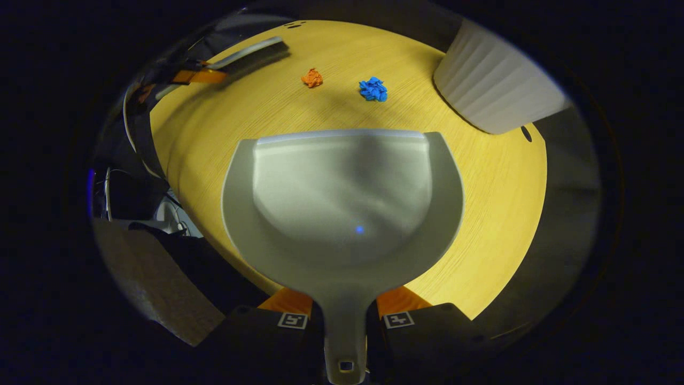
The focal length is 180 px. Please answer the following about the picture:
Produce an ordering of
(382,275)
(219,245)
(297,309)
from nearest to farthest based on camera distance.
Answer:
(297,309)
(382,275)
(219,245)

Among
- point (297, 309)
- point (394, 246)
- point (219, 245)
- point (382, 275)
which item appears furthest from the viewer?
point (219, 245)

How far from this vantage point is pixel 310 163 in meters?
0.165

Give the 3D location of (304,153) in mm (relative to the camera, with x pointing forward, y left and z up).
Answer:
(164, 39, 49)

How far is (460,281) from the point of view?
0.182 metres

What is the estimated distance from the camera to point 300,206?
6.34 inches

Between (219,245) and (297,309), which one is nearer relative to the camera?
(297,309)

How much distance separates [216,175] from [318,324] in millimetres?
240

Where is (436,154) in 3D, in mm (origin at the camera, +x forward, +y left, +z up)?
(151, -95, 48)

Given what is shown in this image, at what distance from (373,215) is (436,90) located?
28.2cm

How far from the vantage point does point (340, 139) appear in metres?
0.161

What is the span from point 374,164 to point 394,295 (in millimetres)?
131

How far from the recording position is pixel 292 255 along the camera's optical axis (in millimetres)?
141

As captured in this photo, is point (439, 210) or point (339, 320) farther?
point (439, 210)

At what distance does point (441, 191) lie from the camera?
142mm

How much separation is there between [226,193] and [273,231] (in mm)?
61

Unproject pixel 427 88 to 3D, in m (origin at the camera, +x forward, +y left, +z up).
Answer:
(0.215, -0.149, 0.215)

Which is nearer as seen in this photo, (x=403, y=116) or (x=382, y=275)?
(x=382, y=275)

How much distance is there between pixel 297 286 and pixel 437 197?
149 millimetres

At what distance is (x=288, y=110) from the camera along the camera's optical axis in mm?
206

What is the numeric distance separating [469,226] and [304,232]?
220 mm

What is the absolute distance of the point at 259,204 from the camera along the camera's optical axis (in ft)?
0.522

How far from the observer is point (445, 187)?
0.453 ft
